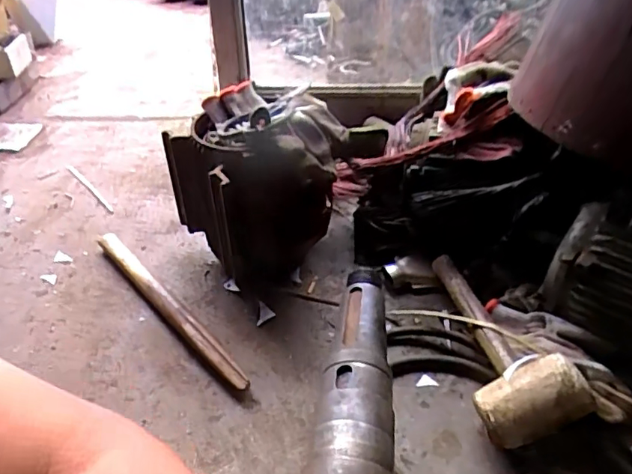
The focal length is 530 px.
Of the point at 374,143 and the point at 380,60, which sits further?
the point at 380,60

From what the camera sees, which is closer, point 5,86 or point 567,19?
point 567,19

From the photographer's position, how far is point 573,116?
0.604 m

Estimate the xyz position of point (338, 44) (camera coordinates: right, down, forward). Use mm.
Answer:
(48, -448, 1271)

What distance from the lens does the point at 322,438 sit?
1.474ft

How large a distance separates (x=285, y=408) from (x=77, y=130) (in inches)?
38.28

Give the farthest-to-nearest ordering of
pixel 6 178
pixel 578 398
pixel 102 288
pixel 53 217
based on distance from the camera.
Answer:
pixel 6 178 → pixel 53 217 → pixel 102 288 → pixel 578 398

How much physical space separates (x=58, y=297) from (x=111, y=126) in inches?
23.93

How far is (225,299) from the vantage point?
78.8cm

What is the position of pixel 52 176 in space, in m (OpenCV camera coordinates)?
(-0.583, -0.134, 1.118)

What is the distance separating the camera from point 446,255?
0.817 meters

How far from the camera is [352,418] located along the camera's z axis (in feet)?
1.506

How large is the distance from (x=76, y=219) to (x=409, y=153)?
63.7 centimetres

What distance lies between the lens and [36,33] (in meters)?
2.018

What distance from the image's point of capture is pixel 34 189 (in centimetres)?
110.1

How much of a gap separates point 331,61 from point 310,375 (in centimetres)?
106.5

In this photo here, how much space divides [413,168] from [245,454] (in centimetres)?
46.0

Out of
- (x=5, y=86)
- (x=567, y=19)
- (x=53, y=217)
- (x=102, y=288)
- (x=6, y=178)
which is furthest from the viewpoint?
(x=5, y=86)

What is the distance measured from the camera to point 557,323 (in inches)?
27.42

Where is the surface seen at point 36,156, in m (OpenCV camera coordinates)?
(-0.661, -0.192, 1.195)

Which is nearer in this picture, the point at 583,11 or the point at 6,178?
the point at 583,11

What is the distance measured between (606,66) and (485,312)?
0.321m

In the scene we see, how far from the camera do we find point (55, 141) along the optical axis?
1288mm
